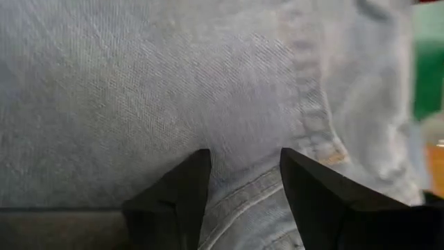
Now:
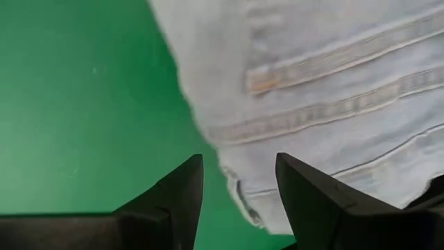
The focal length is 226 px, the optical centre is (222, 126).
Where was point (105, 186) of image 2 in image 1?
out of view
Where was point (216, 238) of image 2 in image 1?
out of view
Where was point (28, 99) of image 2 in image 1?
out of view
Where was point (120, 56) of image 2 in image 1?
out of view
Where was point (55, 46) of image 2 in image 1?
out of view
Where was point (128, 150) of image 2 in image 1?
out of view
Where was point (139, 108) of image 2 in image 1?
out of view
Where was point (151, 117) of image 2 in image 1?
out of view
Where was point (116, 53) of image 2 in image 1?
out of view
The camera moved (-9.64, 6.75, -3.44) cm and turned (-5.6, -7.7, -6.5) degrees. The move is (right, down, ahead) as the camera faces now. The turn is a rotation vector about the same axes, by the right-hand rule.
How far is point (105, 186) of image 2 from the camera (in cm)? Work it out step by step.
In image 1: out of view, so can't triangulate
Estimated depth ~ 17.9 cm
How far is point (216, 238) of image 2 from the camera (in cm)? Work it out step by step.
In image 1: out of view, so can't triangulate
Estimated depth ~ 21.6 cm
